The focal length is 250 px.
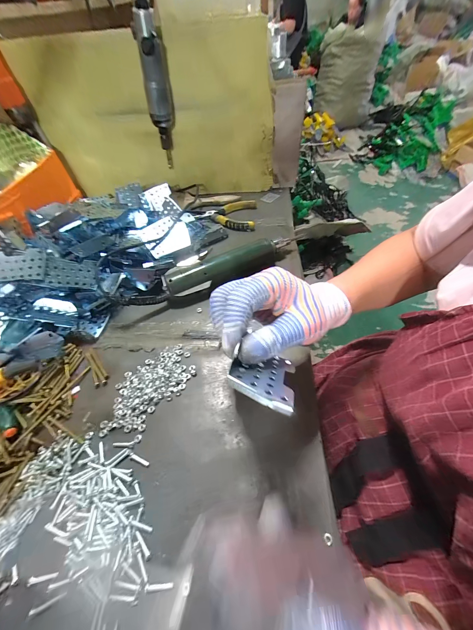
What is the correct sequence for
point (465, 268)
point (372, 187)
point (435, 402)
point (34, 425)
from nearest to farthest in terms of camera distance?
point (435, 402), point (465, 268), point (34, 425), point (372, 187)

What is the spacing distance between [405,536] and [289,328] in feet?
0.840

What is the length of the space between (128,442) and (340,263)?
1463mm

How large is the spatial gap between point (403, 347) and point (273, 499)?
20.5 centimetres

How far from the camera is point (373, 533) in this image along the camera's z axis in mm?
265

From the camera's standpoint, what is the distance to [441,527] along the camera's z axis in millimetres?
241

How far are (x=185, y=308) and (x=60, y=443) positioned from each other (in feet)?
0.717

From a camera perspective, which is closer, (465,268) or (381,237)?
(465,268)

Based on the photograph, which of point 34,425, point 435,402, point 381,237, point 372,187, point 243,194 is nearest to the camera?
point 435,402

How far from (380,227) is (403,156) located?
0.957 m

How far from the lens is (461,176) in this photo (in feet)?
6.214

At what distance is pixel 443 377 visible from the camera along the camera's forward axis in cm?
20.0

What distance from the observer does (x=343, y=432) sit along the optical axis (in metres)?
0.311

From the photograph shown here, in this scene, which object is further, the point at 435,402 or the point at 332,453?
the point at 332,453

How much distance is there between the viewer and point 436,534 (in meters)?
0.241

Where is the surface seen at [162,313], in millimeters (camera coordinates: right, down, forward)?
(-112, -3, 381)

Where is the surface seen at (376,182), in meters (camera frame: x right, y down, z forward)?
(1.191, -1.130, 2.125)

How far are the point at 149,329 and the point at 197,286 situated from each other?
9.5 cm

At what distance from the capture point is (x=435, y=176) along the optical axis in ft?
6.799

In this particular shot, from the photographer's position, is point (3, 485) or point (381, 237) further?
point (381, 237)

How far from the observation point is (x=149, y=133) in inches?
20.22

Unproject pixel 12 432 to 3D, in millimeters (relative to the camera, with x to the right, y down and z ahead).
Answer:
(-243, 128, 271)

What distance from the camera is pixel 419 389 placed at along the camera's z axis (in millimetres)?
220
